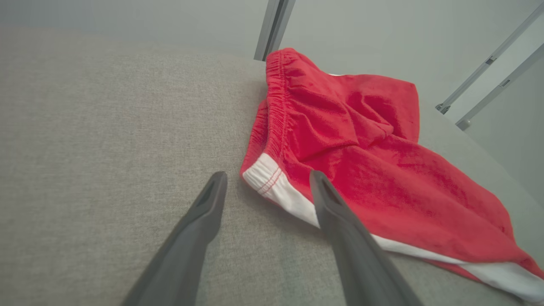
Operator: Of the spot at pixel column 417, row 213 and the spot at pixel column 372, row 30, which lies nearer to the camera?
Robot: spot at pixel column 417, row 213
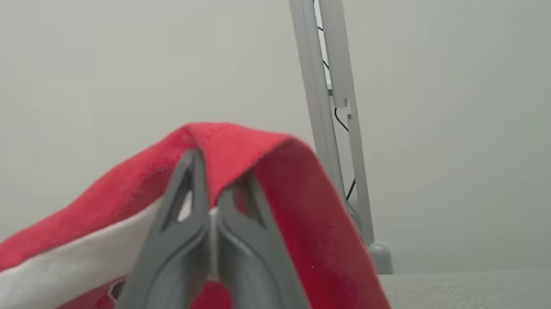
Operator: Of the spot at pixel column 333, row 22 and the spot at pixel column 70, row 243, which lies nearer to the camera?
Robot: spot at pixel column 70, row 243
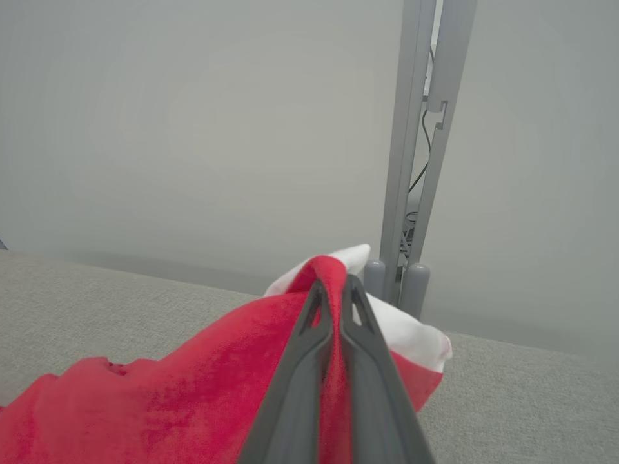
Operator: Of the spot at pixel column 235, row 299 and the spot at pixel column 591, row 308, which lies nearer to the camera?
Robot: spot at pixel column 235, row 299
